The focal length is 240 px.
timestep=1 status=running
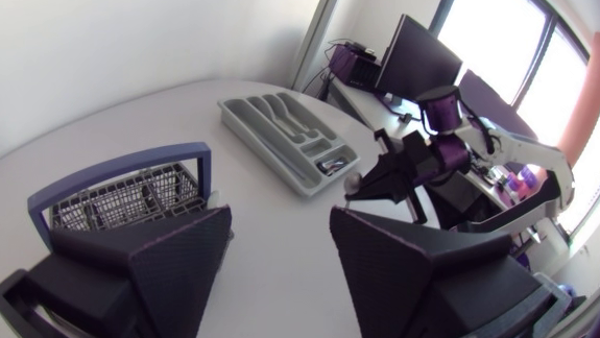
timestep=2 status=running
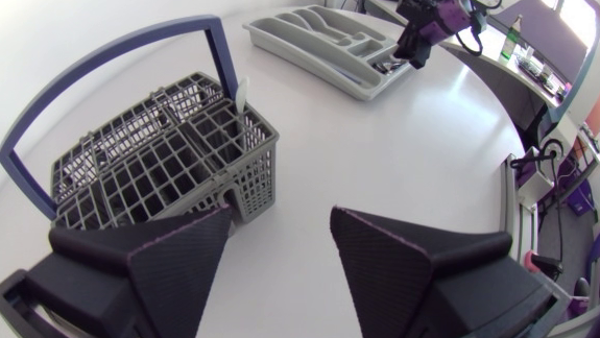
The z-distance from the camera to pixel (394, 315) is 5.6cm.
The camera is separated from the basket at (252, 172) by 20.3cm.
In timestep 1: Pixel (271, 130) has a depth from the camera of 61.9cm.
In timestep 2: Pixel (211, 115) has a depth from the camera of 19.9cm.
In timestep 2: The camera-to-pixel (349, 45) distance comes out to 45.9cm.
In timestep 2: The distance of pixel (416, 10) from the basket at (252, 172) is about 34.4cm.
